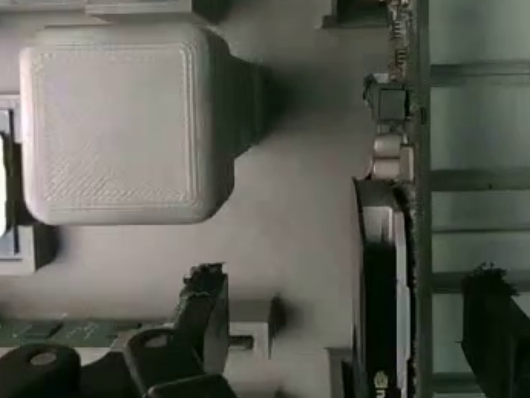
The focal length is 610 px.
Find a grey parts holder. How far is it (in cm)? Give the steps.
Location: (141, 114)
Endpoints: (140, 26), (140, 224)
Size in pixels = 224 - 26 = 198 px
True size: about 2.8 cm
Distance = focal length * true size / size in pixels = 610 * 2.8 / 198 = 8.6 cm
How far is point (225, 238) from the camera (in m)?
0.227
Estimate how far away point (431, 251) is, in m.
0.225
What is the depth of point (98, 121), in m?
0.084
